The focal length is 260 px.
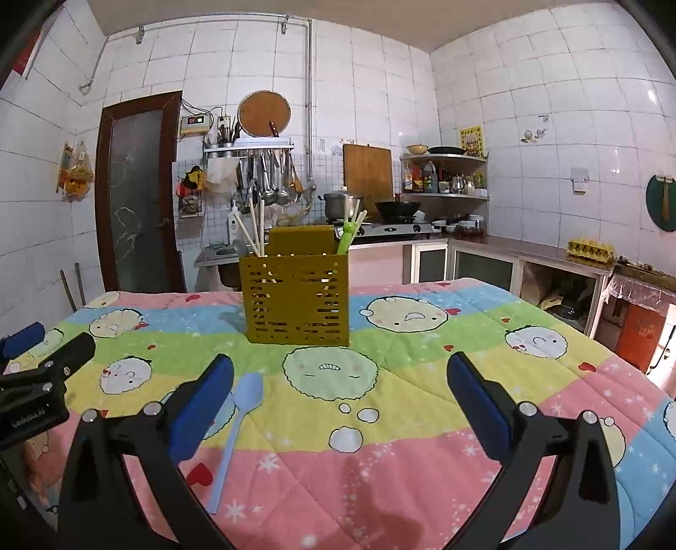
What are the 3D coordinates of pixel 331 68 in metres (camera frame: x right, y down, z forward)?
(-0.056, -1.669, 1.584)

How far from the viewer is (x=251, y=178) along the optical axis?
1.499 metres

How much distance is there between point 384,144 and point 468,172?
0.757 m

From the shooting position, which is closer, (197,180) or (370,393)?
(370,393)

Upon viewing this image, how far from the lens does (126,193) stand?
1.247 m

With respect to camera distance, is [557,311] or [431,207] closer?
[557,311]

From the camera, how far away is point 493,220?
183.5 centimetres

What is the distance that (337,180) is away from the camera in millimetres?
1834

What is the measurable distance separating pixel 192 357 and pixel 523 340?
1.548ft

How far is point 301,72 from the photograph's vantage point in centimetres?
150.5

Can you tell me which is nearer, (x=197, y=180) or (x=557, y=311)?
(x=557, y=311)

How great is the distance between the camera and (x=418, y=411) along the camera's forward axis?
219mm

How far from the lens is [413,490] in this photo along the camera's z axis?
0.135m

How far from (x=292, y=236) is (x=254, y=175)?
1312 mm

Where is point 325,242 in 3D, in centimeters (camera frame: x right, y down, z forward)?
(-2.0, -5.6, 41.1)

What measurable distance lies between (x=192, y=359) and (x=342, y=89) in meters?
2.113

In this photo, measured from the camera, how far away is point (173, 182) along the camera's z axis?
4.482 ft

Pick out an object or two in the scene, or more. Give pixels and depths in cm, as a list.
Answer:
- light blue spoon (248, 393): 25.1 cm
